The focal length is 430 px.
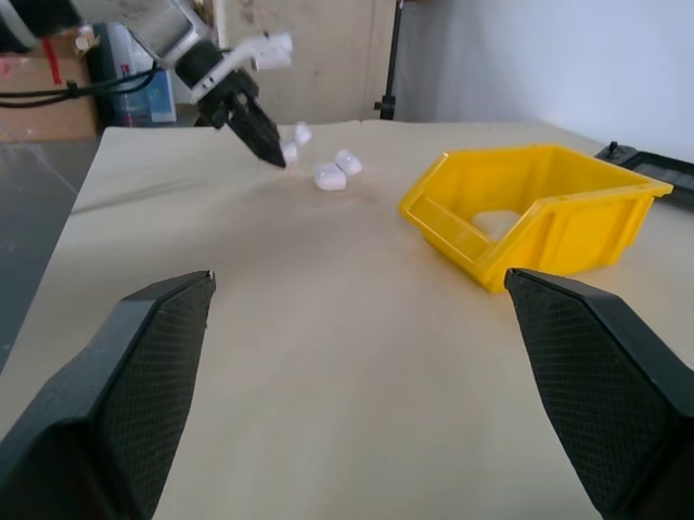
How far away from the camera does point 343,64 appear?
1.07 m

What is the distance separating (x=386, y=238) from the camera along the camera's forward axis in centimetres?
38.7

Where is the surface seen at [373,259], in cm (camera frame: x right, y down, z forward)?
(2.7, 0.1, 35.4)

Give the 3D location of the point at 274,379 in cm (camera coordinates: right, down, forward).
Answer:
(-3.6, 6.6, 23.3)

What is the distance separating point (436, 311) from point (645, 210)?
0.639ft

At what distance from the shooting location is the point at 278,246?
0.36 meters

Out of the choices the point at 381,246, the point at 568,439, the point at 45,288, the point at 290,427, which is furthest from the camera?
the point at 381,246

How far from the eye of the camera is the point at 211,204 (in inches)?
16.81

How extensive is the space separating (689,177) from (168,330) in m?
0.70

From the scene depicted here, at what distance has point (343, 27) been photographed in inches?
39.91

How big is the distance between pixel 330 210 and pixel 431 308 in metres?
0.17

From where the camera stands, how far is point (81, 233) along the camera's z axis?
362 mm

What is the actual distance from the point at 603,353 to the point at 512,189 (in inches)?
15.21

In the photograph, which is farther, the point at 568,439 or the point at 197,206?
the point at 197,206

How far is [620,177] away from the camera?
1.221ft

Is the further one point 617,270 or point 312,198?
point 312,198

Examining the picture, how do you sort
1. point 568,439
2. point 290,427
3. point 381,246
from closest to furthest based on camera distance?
point 568,439, point 290,427, point 381,246

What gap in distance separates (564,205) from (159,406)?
29.4cm

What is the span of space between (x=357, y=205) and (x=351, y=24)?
759mm

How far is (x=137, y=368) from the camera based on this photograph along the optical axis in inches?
2.51

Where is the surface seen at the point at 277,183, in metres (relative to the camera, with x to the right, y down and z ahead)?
(-0.072, -0.086, 0.489)

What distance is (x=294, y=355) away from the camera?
0.822ft
